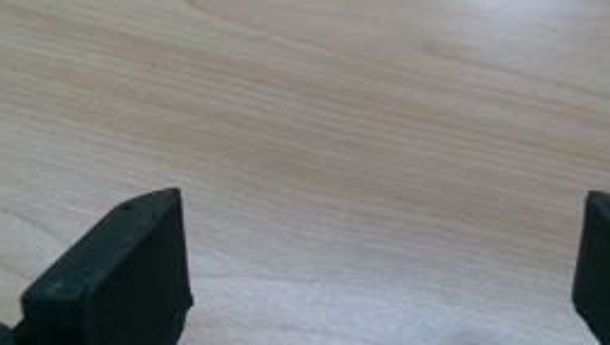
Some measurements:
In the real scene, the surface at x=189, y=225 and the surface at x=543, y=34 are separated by 14cm, point to point.
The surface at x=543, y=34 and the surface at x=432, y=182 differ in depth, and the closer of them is the surface at x=432, y=182.
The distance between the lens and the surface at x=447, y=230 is 15cm.
